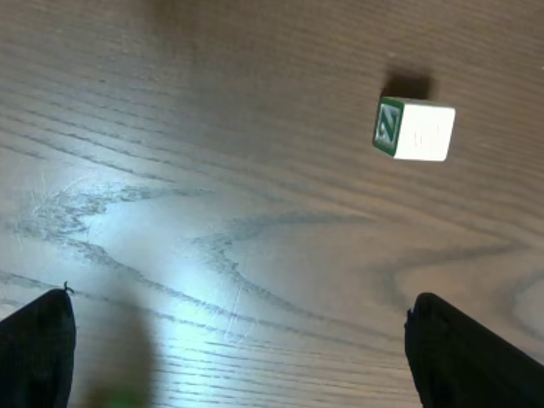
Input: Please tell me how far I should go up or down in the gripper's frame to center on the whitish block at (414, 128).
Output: Down: 2.2 cm.
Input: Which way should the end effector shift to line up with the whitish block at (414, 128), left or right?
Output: Right.
